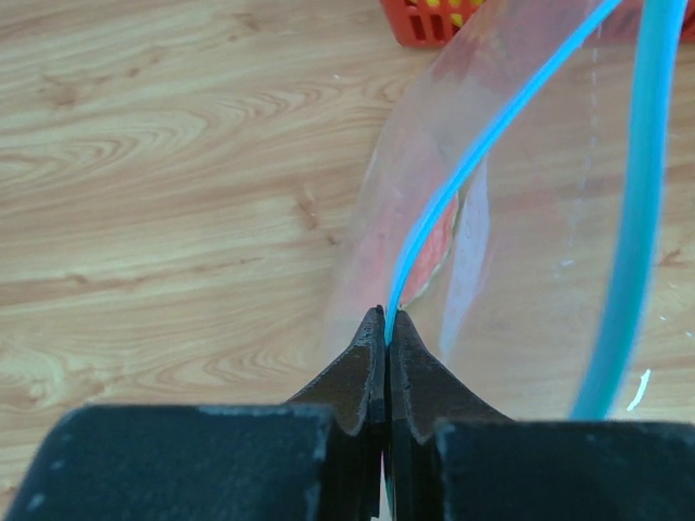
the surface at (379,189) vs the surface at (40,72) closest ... the surface at (379,189)
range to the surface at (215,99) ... 42 centimetres
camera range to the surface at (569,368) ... 34 centimetres
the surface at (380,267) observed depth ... 37 centimetres
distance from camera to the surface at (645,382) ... 32 centimetres
